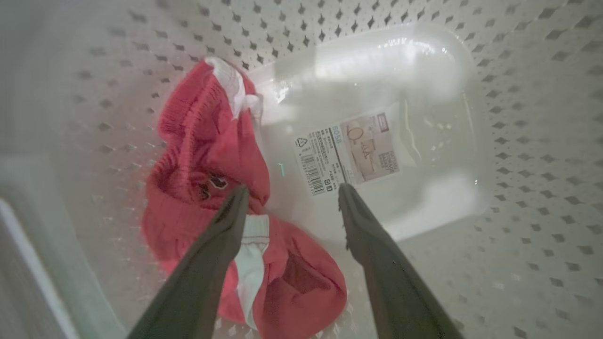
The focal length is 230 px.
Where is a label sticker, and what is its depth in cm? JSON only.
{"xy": [344, 152], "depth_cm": 21.8}
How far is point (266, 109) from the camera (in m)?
0.215
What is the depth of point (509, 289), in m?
0.145
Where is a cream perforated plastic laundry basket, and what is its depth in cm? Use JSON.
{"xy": [99, 55], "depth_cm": 10.3}
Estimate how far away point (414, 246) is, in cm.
21.4
